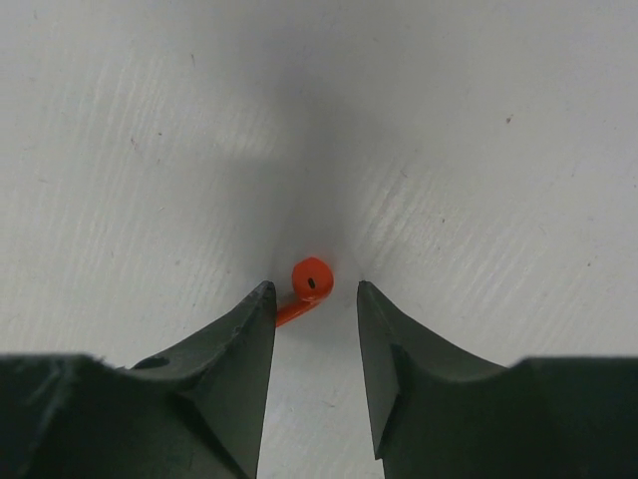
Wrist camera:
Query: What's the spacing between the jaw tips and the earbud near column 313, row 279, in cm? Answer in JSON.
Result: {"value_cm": 0.3}
